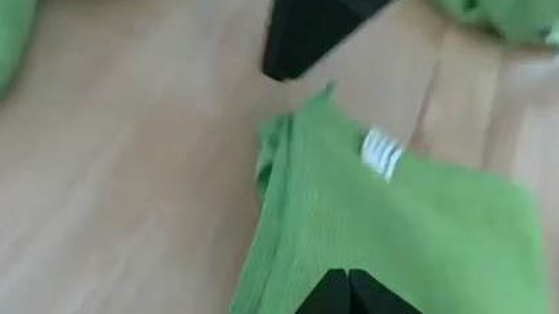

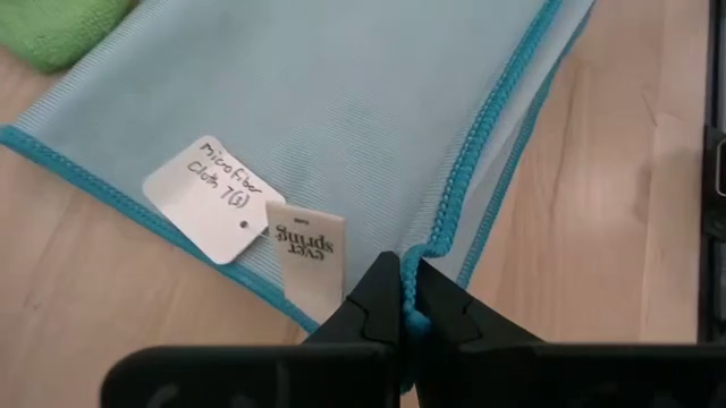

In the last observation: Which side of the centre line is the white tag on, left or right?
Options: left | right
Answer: left
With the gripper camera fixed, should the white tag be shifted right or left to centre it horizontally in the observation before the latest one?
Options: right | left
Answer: left
